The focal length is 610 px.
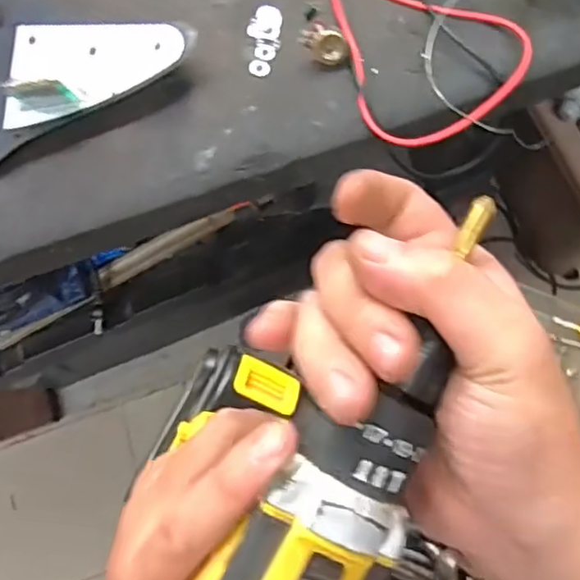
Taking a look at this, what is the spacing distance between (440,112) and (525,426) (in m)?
0.257

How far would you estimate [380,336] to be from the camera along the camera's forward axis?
8.05 inches

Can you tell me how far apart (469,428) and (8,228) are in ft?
1.066

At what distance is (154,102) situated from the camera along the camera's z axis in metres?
0.418

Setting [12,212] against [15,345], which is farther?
[15,345]

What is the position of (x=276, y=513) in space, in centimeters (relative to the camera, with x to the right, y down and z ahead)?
(-0.3, 7.1, 20.8)

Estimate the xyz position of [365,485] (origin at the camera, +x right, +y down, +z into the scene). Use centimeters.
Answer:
(2.6, 6.4, 21.0)

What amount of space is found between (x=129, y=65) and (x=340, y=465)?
309 millimetres

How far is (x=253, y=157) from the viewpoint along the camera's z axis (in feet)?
1.330

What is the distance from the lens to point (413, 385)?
217 mm

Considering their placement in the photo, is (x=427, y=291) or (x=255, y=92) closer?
(x=427, y=291)

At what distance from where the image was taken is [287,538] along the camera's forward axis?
208 millimetres

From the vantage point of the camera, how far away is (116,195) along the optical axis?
0.408 meters

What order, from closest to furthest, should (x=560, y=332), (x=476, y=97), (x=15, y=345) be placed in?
(x=476, y=97) < (x=560, y=332) < (x=15, y=345)

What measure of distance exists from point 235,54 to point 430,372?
29.4 centimetres

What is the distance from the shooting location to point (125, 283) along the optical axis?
77.9cm

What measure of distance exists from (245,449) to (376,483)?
0.149ft

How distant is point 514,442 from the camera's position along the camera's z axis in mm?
202

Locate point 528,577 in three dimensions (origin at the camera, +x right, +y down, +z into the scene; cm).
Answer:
(8.9, 10.7, 23.2)

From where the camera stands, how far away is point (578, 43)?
0.396m

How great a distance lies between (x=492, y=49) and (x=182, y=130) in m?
0.221

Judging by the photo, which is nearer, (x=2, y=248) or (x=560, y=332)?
(x=2, y=248)

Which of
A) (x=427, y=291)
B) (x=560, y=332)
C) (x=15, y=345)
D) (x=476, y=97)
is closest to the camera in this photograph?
(x=427, y=291)
